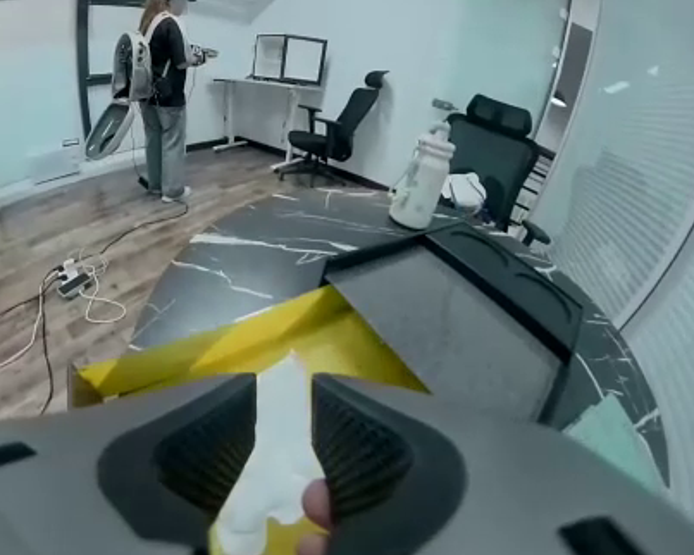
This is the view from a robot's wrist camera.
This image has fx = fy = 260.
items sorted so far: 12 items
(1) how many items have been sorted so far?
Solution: 12 items have been sorted so far.
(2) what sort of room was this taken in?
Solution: it looks like an office with desks and swivel chairs.
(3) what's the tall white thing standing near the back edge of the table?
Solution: a bottle
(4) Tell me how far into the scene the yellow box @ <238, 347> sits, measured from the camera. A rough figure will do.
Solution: Around 21cm.
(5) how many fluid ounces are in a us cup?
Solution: 8 fluid ounces
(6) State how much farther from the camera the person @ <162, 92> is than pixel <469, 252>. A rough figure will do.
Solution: 76cm.
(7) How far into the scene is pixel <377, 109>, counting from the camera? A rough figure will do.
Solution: That's 228cm.
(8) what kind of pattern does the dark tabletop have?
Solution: white marble-like veins
